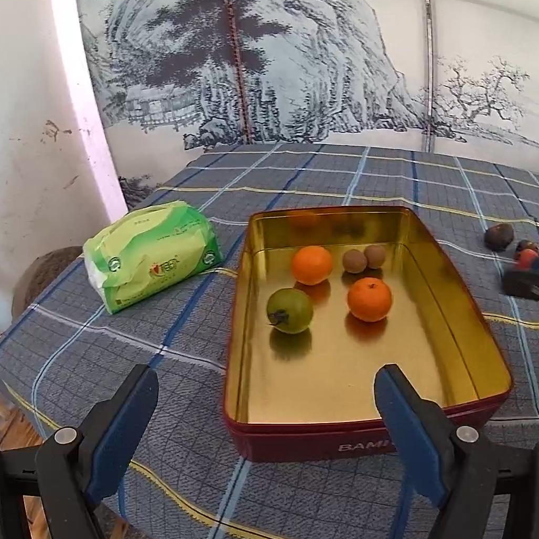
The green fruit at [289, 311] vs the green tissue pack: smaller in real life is the green fruit.
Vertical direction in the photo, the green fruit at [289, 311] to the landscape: up.
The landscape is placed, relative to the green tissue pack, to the right in this shot.
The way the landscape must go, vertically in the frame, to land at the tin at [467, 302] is down.
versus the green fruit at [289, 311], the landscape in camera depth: farther
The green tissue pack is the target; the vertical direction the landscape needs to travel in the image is down.
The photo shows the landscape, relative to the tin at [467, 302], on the left.
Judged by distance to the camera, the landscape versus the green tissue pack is farther.
